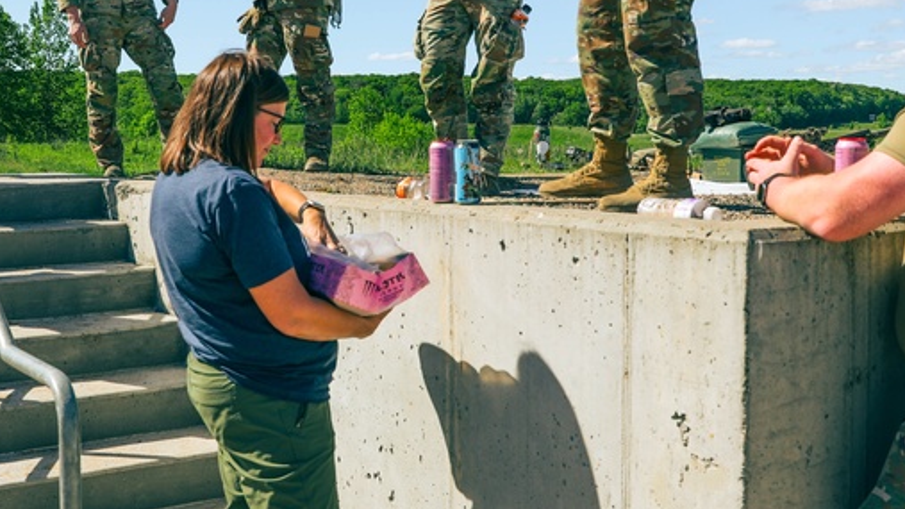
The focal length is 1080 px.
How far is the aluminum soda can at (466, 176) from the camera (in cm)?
394.3
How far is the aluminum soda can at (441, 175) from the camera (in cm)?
396.7
